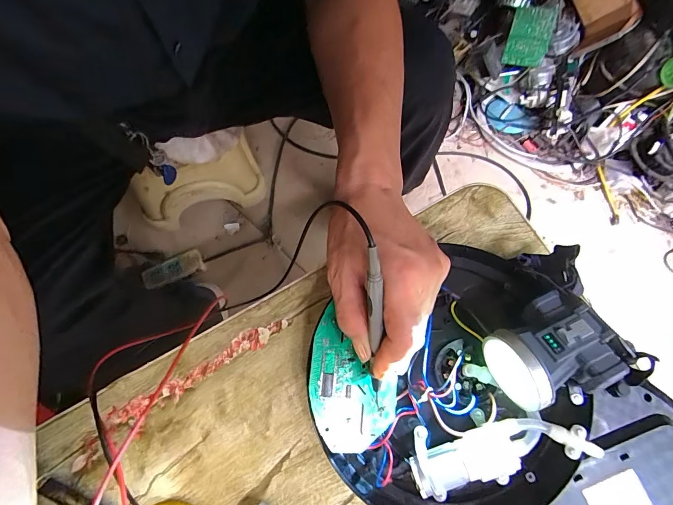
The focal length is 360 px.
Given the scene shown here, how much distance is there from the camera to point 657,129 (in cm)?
84.3

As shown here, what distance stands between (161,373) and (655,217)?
1126mm

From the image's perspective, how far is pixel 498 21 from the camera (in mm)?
899

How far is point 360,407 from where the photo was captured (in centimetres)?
29.0

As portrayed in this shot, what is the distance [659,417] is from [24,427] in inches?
19.99

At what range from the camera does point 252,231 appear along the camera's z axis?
2.898 ft

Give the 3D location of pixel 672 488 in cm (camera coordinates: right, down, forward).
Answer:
(27.7, 19.4, 28.6)

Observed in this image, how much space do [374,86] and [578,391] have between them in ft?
0.939

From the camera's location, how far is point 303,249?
2.728 feet

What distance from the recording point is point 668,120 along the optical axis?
0.836m

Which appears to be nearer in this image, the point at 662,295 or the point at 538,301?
the point at 538,301

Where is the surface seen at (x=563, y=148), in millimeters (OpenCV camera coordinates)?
(593, -270, 920)

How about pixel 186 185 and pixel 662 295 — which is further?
pixel 662 295

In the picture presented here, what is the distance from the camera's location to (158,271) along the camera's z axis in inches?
32.80

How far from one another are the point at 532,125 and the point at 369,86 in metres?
0.808

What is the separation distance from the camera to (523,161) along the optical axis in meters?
0.928

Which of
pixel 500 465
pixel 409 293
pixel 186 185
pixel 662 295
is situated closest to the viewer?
pixel 409 293

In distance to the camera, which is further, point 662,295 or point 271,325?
point 662,295

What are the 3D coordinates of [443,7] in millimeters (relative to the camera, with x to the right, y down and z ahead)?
(282, -646, 938)

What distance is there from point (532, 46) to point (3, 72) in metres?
1.010

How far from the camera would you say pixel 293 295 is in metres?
0.352

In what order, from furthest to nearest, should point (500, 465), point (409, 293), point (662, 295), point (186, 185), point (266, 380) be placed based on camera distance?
point (662, 295) → point (186, 185) → point (266, 380) → point (500, 465) → point (409, 293)

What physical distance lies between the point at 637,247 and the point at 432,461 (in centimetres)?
92.3
